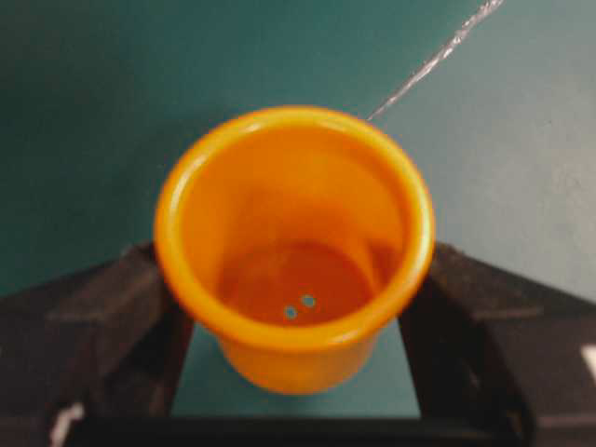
Report the depth value at the point at (588,235). I need it in millimeters. Reply in plain English.
Approximately 193 mm.
Which is the more distant of the point at (329,85) and the point at (264,125)? Reply in plain English.
It's the point at (329,85).
The point at (163,101) vs the point at (301,174): is the first one farther from the camera?
Yes.
I'm checking: the point at (119,189) further than 300 mm from the camera?
No.
